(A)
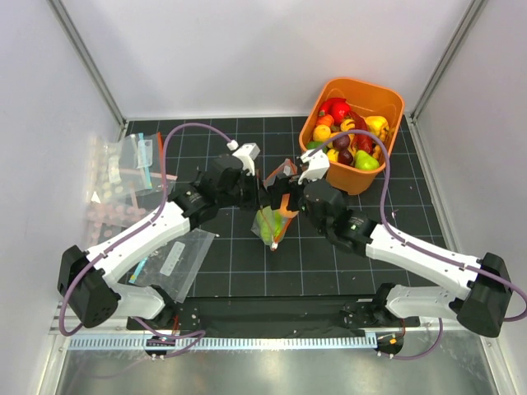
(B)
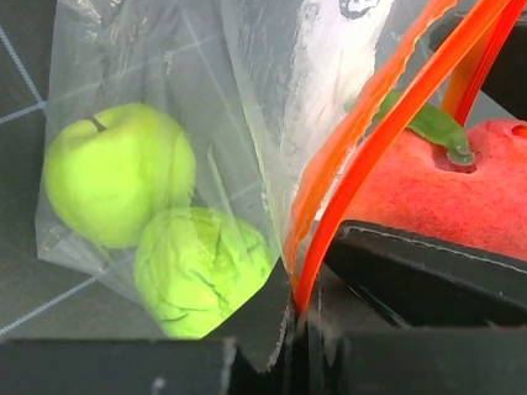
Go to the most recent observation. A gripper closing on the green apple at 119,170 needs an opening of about 9 centimetres.
